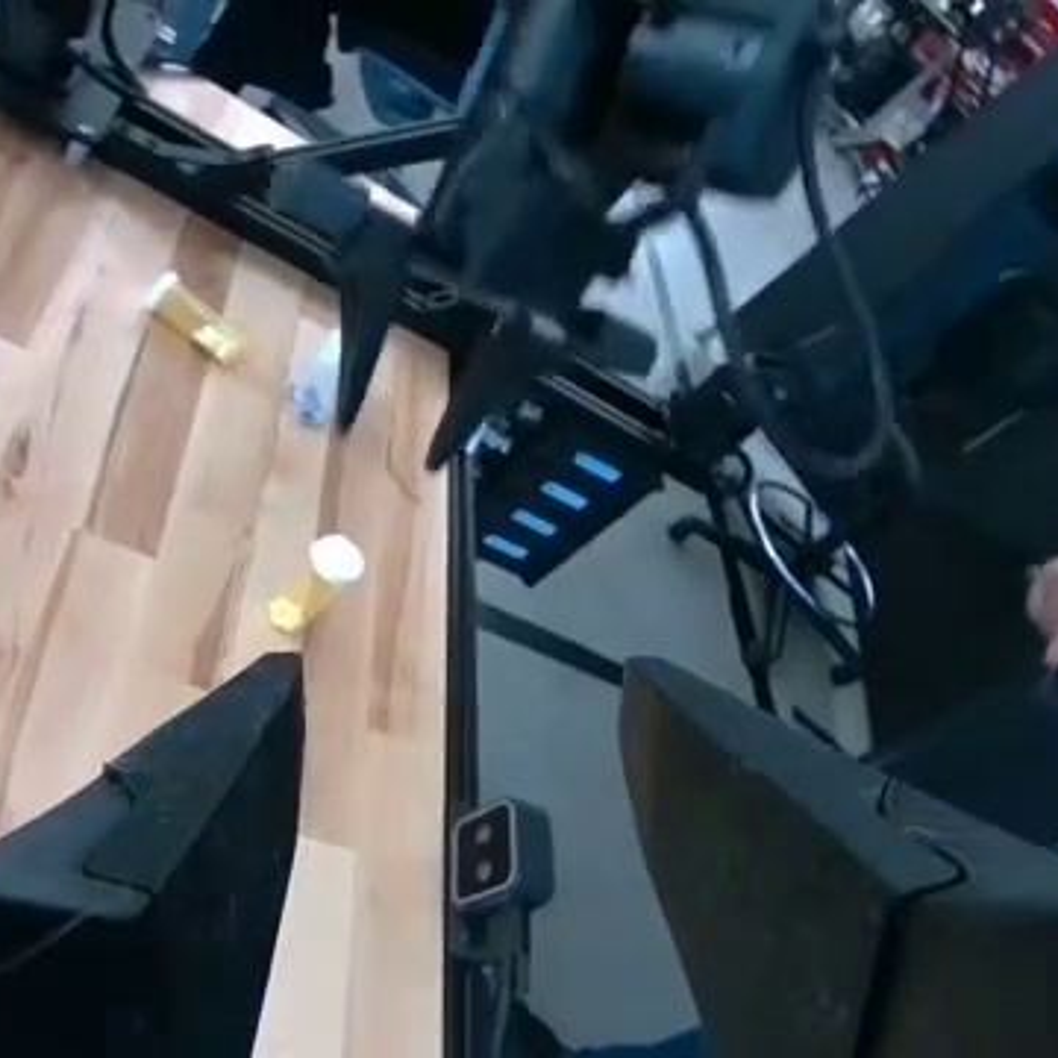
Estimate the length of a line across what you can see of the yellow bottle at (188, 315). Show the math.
Physical span ≈ 6.5 cm
Endpoints: (153, 284), (234, 356)
Span in pixels = √((234 − 153)² + (356 − 284)²) = 108 px
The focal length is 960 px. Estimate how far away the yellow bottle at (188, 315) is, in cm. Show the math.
Depth = focal length × physical span ÷ span in pixels = 960 × 6.5 ÷ 108 = 57.8 cm
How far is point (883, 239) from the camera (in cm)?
269.9
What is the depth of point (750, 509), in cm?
253.1
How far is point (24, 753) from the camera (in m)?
0.40
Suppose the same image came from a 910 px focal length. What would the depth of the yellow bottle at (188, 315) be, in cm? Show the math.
Depth = focal length × physical span ÷ span in pixels = 910 × 6.5 ÷ 108 = 54.8 cm
